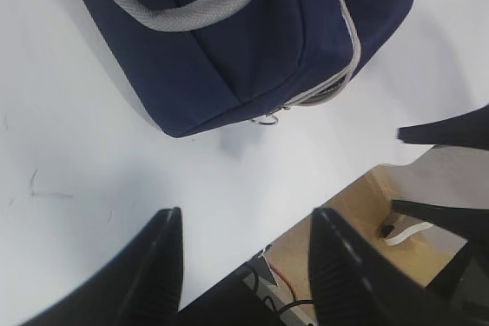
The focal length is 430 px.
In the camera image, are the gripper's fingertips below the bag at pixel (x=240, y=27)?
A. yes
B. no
A. yes
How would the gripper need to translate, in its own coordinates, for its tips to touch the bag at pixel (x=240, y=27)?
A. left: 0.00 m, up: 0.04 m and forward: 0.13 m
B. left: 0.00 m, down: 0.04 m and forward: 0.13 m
A. left: 0.00 m, up: 0.04 m and forward: 0.13 m
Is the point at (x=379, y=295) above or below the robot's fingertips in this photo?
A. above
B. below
B. below
